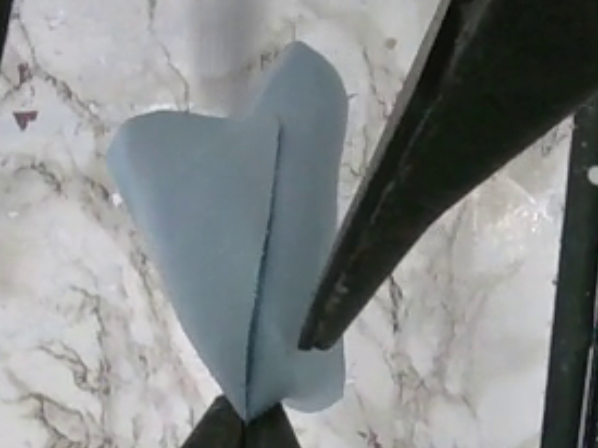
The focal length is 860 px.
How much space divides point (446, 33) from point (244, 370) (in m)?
0.071

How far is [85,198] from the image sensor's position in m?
0.338

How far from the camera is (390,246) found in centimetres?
10.8

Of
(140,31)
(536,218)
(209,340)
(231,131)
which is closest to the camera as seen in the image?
(209,340)

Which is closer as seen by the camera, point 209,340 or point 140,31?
point 209,340

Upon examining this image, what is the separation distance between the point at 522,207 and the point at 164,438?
0.602 feet

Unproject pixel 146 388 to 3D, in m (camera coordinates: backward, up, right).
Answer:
(-0.365, -0.072, -0.066)

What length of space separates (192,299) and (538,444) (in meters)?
0.271

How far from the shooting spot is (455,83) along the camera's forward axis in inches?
3.34

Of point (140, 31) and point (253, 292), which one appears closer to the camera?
point (253, 292)

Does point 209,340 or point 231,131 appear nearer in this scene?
point 209,340

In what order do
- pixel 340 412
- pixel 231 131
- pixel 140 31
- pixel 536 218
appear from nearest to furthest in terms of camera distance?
1. pixel 231 131
2. pixel 140 31
3. pixel 536 218
4. pixel 340 412

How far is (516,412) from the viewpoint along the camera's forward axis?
37.2 centimetres

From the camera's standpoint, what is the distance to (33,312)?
35.3 centimetres

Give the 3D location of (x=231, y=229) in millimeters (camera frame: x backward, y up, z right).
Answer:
(-171, -1, -13)

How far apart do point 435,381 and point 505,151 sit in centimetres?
28.9

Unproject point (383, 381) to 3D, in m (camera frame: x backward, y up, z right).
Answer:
(-0.366, -0.069, 0.037)

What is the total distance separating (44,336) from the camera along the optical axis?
35.7cm

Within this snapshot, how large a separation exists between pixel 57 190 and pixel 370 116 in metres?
0.125

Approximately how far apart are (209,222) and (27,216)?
190 millimetres

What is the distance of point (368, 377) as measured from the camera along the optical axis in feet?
1.200

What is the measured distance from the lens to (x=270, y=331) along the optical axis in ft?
0.477

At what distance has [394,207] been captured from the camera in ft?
0.334
